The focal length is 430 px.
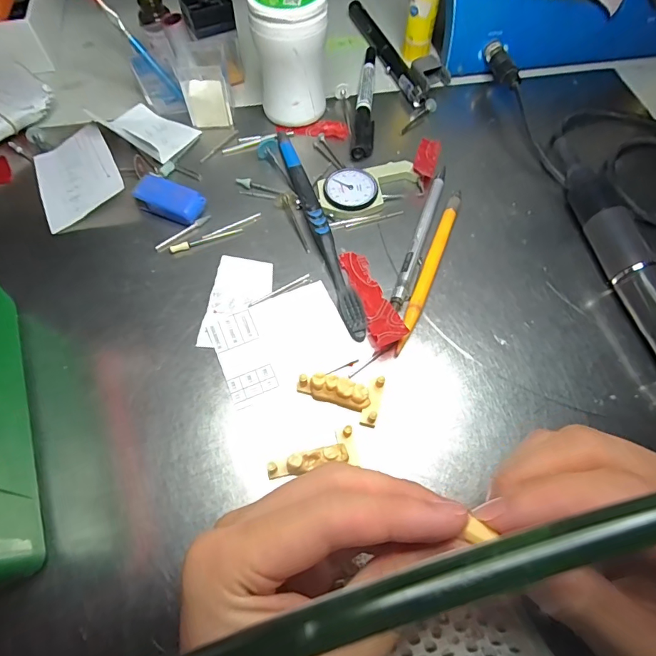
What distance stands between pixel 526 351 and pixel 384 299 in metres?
0.089

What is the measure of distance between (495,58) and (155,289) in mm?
316

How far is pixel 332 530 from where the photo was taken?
132 mm

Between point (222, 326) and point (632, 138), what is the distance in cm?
34.1

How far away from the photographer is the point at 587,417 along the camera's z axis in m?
0.234

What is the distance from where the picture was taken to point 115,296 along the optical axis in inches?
10.57

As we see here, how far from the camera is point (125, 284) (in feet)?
0.895

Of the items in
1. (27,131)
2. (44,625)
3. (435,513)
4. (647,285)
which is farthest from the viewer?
(27,131)

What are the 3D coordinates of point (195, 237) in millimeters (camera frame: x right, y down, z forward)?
(-89, -60, 285)

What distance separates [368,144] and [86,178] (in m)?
0.202

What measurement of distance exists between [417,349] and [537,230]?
12.9 cm

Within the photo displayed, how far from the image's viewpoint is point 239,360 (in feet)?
0.801

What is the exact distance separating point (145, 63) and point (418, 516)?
0.361 meters

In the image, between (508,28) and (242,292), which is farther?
(508,28)

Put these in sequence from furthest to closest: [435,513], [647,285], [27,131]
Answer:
[27,131]
[647,285]
[435,513]

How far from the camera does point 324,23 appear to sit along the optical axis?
282 mm

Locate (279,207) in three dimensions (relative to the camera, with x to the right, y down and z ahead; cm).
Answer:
(-3.4, -8.4, 29.7)

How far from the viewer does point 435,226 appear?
0.932 feet

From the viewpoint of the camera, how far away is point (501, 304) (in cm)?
26.6

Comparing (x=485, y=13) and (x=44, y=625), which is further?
(x=485, y=13)

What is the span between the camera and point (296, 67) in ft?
0.963

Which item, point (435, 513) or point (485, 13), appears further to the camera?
point (485, 13)

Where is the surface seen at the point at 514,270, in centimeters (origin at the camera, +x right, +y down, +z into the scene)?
(12.2, -3.8, 27.9)
